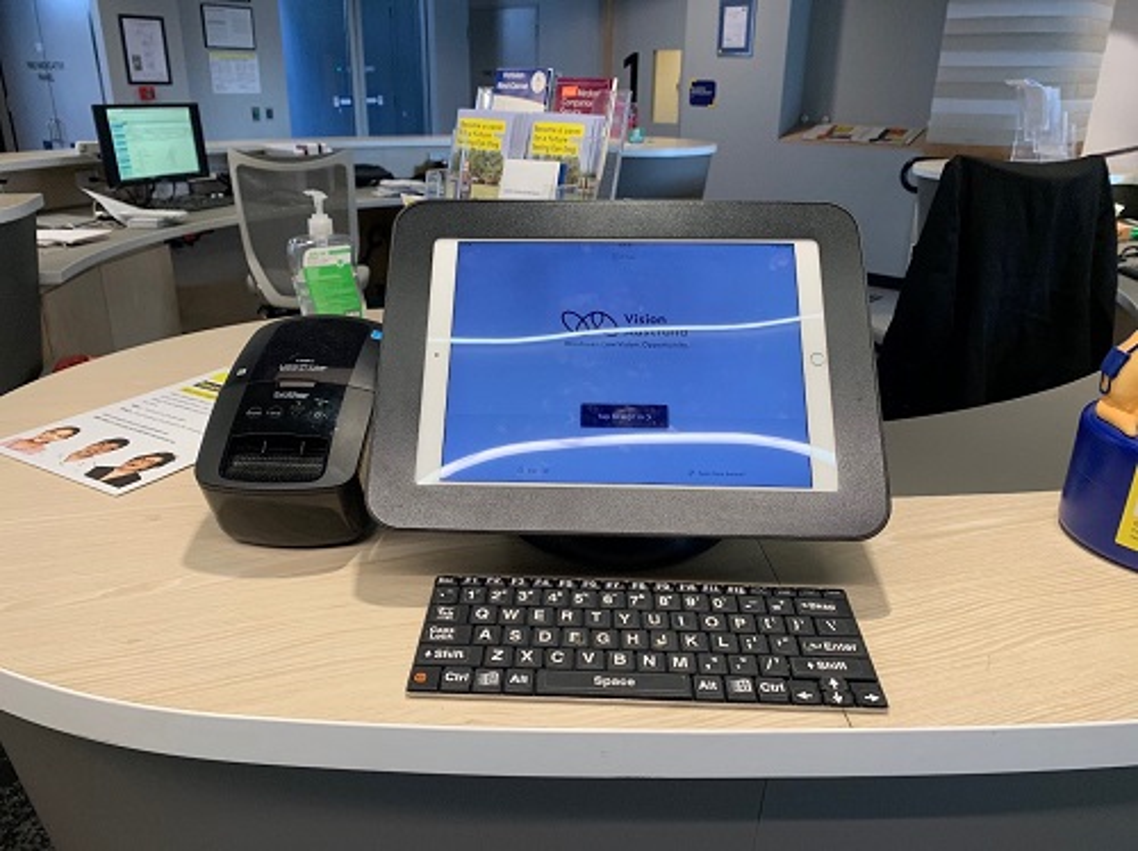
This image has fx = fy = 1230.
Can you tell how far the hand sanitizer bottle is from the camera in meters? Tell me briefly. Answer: Relative to the camera, the hand sanitizer bottle sits at a depth of 1.52 metres.
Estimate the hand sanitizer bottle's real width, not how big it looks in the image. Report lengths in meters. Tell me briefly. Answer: In reality, the hand sanitizer bottle is 0.08 metres wide.
